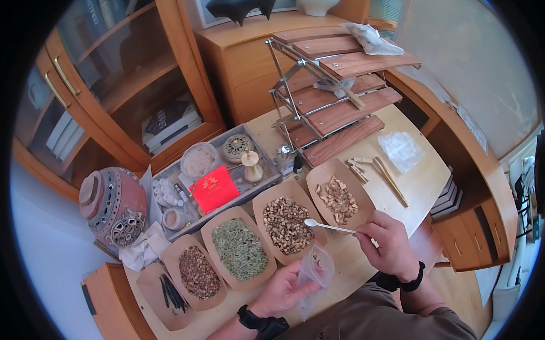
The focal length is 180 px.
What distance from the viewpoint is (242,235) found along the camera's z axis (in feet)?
1.175

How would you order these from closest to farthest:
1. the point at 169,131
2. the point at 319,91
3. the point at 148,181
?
the point at 319,91 < the point at 148,181 < the point at 169,131

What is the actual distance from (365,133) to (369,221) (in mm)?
270

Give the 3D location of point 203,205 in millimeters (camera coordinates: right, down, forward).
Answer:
(-154, 78, 368)

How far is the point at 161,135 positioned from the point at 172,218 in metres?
0.405

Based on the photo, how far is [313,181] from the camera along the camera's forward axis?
0.407m

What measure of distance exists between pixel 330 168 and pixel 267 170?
0.501 feet

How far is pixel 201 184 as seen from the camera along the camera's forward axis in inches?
14.14

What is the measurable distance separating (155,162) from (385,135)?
2.768 ft

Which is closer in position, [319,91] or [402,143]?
[319,91]

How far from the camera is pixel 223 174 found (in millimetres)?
375

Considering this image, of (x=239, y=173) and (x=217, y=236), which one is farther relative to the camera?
(x=239, y=173)

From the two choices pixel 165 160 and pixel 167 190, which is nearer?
pixel 167 190

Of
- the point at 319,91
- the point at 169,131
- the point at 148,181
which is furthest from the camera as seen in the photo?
the point at 169,131

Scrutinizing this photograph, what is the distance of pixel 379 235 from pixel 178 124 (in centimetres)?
72.3

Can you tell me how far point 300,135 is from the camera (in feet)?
1.446

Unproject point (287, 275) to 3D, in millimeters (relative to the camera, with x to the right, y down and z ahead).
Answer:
(25, 190, 275)

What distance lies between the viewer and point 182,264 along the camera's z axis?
331mm

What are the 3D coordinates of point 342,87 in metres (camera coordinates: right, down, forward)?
(0.143, -0.172, 0.316)

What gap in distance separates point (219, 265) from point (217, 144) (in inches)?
11.60

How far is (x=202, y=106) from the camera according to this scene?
0.575 m

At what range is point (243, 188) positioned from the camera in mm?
415

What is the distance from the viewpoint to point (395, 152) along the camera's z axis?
1.414 feet
